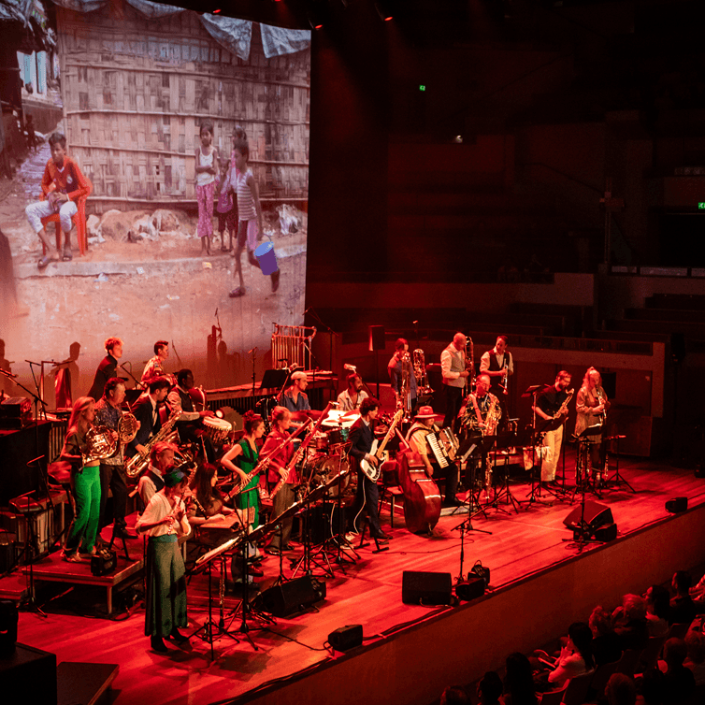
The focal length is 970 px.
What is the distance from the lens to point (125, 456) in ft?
29.1

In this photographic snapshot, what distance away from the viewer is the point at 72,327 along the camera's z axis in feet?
41.1

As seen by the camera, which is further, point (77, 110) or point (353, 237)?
point (353, 237)

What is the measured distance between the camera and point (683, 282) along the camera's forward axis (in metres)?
18.0

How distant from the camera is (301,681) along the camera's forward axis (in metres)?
6.66

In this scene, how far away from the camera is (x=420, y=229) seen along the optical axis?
20500 mm

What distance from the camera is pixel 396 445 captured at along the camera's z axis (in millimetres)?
10863

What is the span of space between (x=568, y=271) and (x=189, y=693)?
14.8m

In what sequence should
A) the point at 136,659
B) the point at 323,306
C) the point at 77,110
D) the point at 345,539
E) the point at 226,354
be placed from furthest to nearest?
the point at 323,306, the point at 226,354, the point at 77,110, the point at 345,539, the point at 136,659

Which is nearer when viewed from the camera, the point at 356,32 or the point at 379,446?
the point at 379,446

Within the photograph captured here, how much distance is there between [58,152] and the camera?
12.2 meters

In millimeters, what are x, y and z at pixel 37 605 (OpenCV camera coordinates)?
(-2600, 2090, 7990)

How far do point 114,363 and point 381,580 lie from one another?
3498mm

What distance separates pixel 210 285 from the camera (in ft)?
46.8

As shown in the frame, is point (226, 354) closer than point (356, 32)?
Yes

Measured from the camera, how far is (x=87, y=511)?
801 cm

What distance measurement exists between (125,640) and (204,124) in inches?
332

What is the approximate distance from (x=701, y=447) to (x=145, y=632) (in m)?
9.06

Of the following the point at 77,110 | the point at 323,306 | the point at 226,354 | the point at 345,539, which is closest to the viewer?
the point at 345,539

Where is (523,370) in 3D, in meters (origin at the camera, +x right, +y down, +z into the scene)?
(2.67, 0.29, 15.11)

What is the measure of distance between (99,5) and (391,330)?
7384mm

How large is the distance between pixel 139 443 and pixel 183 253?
5.67 m

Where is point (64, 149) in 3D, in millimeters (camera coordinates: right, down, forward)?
(-3636, -2572, 12238)
